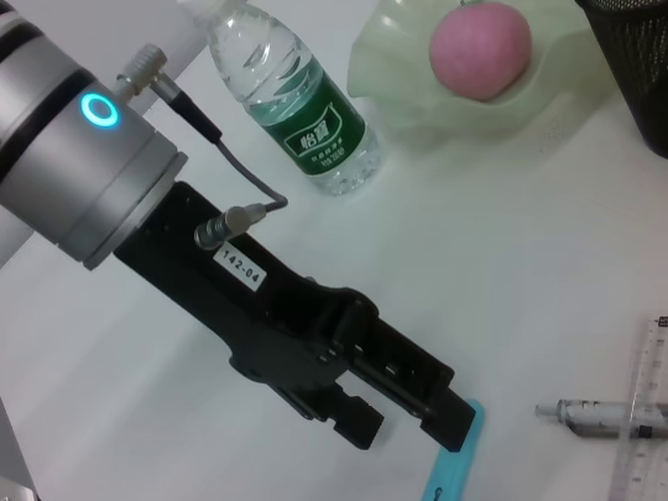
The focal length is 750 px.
The z-distance from the camera to the green fruit plate near x=398, y=68 is 558 mm.
The pen near x=638, y=418 has a depth from the camera of 307 mm.
The spot at x=213, y=191 has a depth from the camera of 678 mm.
Of the two, the spot at x=179, y=393 and the spot at x=614, y=124, the one nearest the camera is the spot at x=614, y=124.
As far as I can tell, the spot at x=563, y=371 is 360 mm from the camera.
